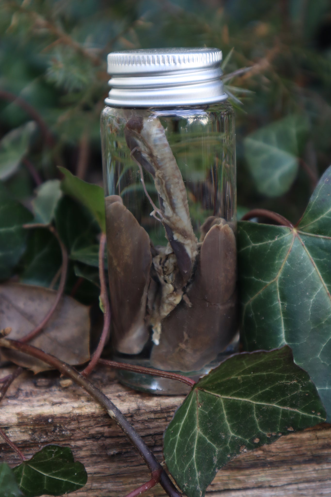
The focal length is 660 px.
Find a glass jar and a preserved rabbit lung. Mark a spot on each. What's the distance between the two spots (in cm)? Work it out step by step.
Glass jar: at (171, 214), depth ≈ 14.5 cm
Preserved rabbit lung: at (169, 271), depth ≈ 14.8 cm
Offset across the image ≈ 1.3 cm
Depth offset = 14.8 - 14.5 = 0.3 cm
Distance = sqrt(offset across the image^2 + depth offset^2) = sqrt(1.3^2 + 0.3^2) = 1.3 cm
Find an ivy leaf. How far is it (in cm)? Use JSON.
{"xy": [275, 154], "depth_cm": 20.2}
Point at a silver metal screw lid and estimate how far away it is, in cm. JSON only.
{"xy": [165, 77], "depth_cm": 13.7}
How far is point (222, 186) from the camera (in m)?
0.153
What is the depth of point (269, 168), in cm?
20.1
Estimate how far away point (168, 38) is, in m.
0.238
